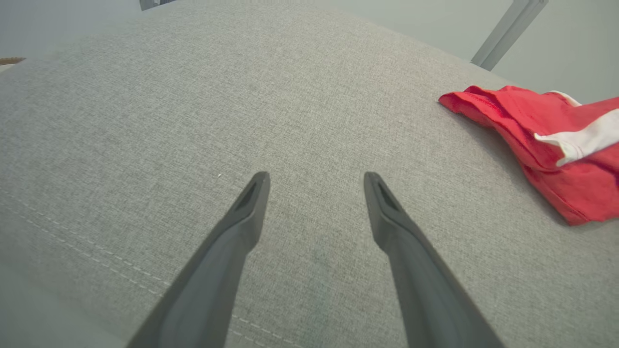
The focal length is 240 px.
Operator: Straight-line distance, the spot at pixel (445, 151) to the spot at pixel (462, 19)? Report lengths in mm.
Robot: approx 604 millimetres
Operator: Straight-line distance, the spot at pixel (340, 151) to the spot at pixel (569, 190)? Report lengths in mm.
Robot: approx 189 millimetres
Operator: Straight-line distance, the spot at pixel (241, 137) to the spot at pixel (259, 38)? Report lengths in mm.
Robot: approx 146 millimetres
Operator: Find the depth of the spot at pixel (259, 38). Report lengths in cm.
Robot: Somewhere near 25.5 centimetres.
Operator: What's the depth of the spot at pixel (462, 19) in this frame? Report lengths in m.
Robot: About 0.592 metres.
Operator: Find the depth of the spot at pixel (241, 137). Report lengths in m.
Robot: 0.170 metres or so.
